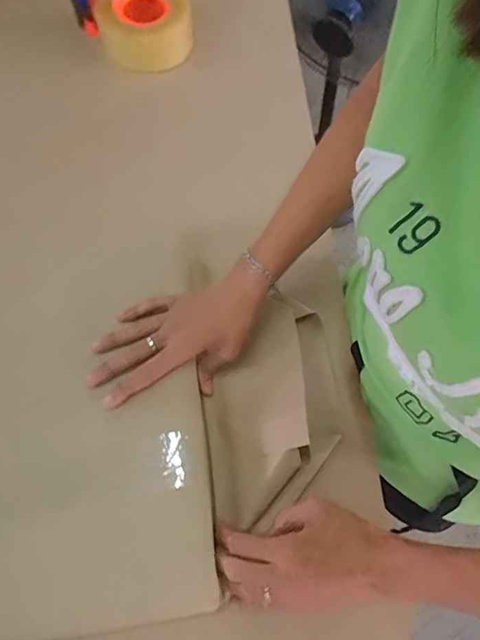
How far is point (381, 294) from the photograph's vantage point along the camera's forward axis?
287mm

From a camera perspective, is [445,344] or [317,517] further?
[317,517]

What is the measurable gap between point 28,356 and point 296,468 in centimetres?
47.1

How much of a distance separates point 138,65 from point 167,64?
0.04m

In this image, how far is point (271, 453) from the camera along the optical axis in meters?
0.43

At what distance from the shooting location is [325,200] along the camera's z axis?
0.42 m

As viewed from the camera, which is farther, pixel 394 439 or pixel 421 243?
pixel 394 439

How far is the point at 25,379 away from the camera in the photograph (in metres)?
0.75

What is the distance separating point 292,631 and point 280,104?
2.327 feet

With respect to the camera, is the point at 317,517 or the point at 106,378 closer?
the point at 317,517

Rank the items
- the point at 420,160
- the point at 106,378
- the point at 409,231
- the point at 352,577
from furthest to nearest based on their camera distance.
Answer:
the point at 106,378 > the point at 352,577 > the point at 409,231 > the point at 420,160

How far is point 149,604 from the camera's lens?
0.46m

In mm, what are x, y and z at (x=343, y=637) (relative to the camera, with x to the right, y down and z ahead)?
(94, 287, 420)

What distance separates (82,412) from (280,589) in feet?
1.73

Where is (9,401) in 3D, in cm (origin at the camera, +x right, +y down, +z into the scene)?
(-34.5, 12.4, 75.0)

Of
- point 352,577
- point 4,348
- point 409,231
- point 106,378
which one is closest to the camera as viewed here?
point 409,231

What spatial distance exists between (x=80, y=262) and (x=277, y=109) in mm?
385

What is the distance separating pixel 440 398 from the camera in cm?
27.1

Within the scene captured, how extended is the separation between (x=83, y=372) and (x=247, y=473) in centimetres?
43.9

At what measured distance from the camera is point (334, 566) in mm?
379

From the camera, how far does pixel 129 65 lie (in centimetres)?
66.3

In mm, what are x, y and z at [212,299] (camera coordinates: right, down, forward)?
(-25, -19, 463)

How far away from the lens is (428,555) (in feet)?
1.18
